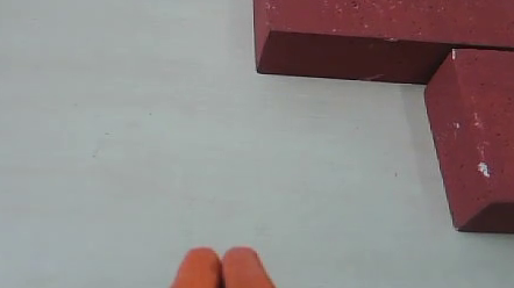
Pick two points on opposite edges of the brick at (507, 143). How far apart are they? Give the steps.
True span ~ 12.4 cm
Endpoints: (507, 52), (507, 231)
Apparent span = 231 - 52 = 179 px
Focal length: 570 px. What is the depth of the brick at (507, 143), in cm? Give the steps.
Distance from the camera = focal length * true span / apparent span = 570 * 12.4 / 179 = 39.5 cm
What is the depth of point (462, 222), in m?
0.376
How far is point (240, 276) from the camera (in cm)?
10.1
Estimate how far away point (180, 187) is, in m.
0.377
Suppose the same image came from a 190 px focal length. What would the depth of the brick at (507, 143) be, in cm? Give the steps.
Distance from the camera = focal length * true span / apparent span = 190 * 12.4 / 179 = 13.2 cm
